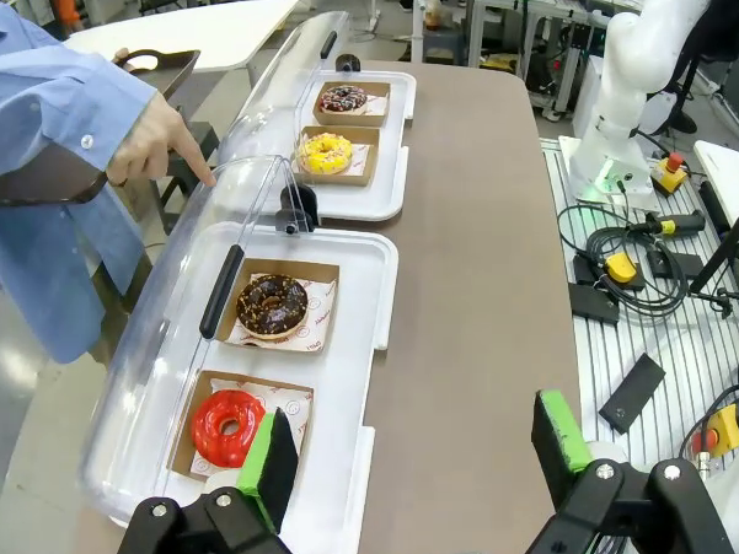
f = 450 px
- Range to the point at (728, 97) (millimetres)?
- It's roughly 2645 millimetres from the lens.
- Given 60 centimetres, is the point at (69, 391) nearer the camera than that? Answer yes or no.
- no
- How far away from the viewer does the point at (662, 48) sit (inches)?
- It's 23.3 inches away.
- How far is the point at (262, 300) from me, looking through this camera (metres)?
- That's 0.564 metres.
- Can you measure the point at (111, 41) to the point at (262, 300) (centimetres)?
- About 150.0 centimetres, straight-line.
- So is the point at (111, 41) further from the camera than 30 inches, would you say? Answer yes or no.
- yes
